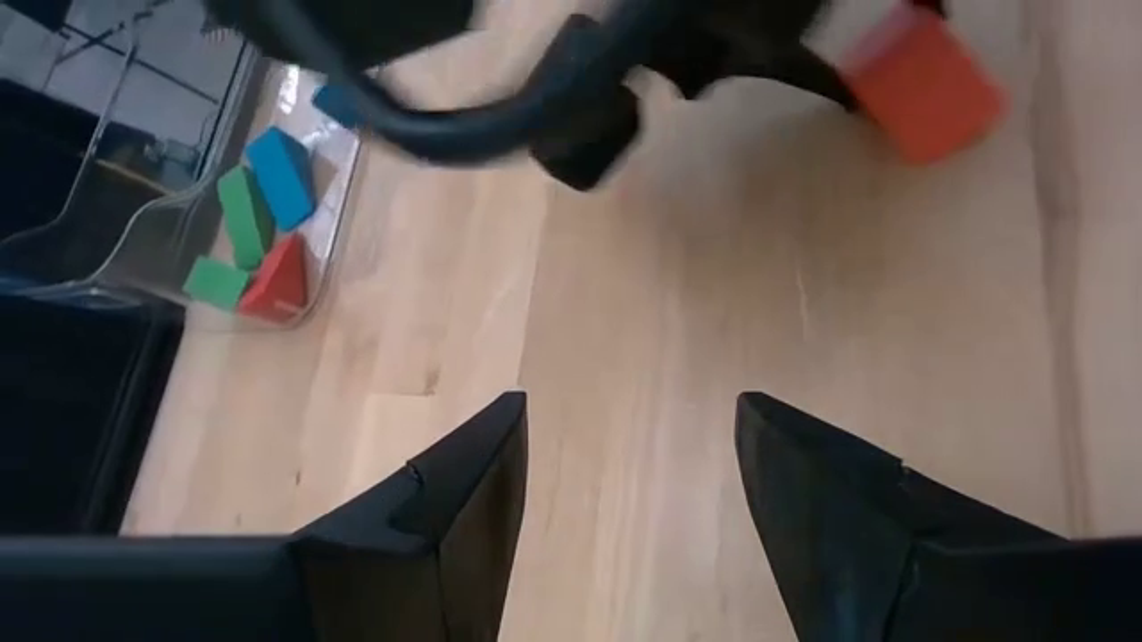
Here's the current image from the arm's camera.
- Compared with 5 cm, is the cyan block near (x=275, y=152) narrower? (Y/N)
- Y
- Which direction on screen, down or up, brings the cyan block near (x=275, y=152) to the red block near (x=272, y=302)?
- Down
- what move in the camera's directions, left/right, up/down and forward/back, gets the green block near (x=247, y=216) to where the cyan block near (x=275, y=152) is? Measure in centimeters.
- Right by 2.3 cm, then up by 4.1 cm, then back by 0.7 cm
